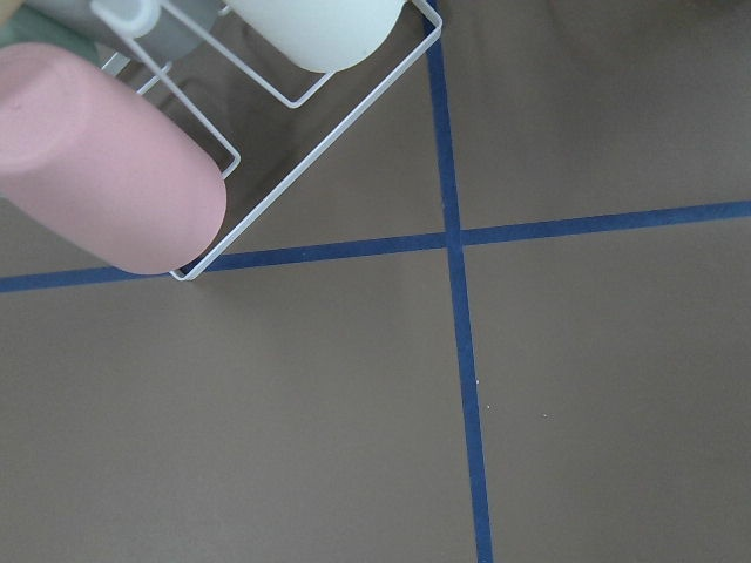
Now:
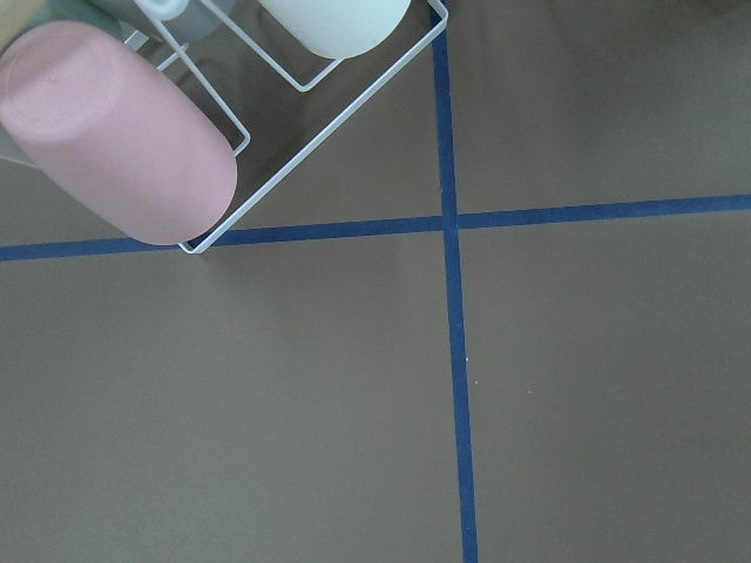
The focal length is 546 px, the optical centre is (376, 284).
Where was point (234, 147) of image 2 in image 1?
[222, 168]
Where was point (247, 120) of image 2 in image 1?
[235, 140]
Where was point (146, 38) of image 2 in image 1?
[126, 61]
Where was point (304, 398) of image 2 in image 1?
[306, 430]
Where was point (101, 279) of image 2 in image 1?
[89, 312]
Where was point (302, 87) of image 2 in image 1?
[292, 103]
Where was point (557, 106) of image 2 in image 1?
[561, 112]
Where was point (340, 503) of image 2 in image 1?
[348, 541]
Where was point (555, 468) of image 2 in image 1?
[576, 496]
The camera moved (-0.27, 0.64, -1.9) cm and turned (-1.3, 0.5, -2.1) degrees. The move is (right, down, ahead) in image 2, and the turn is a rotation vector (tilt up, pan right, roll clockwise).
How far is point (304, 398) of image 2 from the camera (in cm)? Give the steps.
In image 1: (306, 430)
Lens distortion: small
With the camera's turn undone = (306, 430) rotated by (1.3, -0.5, 2.1) degrees = (297, 414)
Disparity in y = 414 - 398 = 16 px
Pixels from centre = 414 - 284 = 130 px
Depth = (focal length × move down - pixels from centre × move ahead) / disparity = (546 × 0.64 - 130 × (-1.9)) / 16 = (349.44 - (-247)) / 16 = 596.44 / 16 = 37.3 cm
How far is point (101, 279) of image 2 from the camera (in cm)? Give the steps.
In image 1: (89, 312)
Lens distortion: small
With the camera's turn undone = (89, 312) rotated by (1.3, -0.5, 2.1) degrees = (82, 289)
Disparity in x = 82 - 101 = -19 px
Pixels from centre = 82 - 376 = -294 px
Depth = (focal length × move right - pixels from centre × move ahead) / disparity = (546 × (-0.27) - (-294) × (-1.9)) / (-19) = (-147.42 - 558.6) / (-19) = -706.02 / (-19) = 37.2 cm
